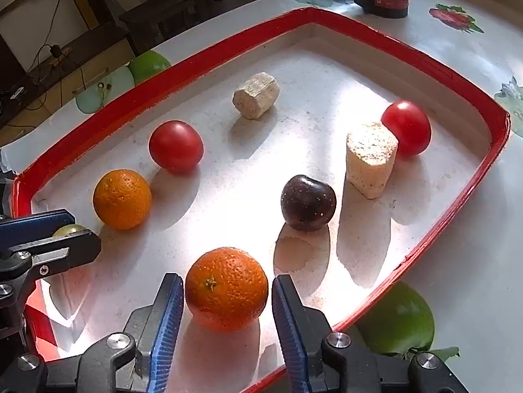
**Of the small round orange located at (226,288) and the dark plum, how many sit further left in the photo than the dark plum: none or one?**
One.

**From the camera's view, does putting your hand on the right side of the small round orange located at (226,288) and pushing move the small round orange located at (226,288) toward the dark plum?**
No.

